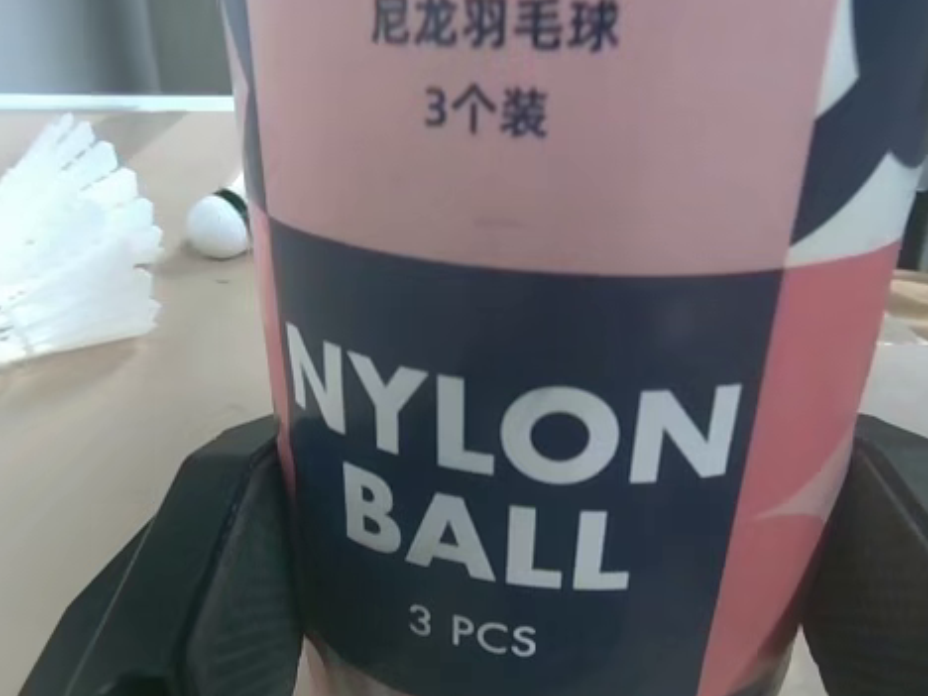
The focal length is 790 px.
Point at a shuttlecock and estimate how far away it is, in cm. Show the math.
Location: (219, 231)
Edges: (213, 194), (220, 259)
Size in pixels = √((220 − 213)² + (259 − 194)²) = 65 px
True size ≈ 2.5 cm
Distance = focal length × true size / size in pixels = 790 × 2.5 / 65 = 30.4 cm
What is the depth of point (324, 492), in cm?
6.9
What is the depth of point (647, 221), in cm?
5.3
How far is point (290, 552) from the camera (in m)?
0.08
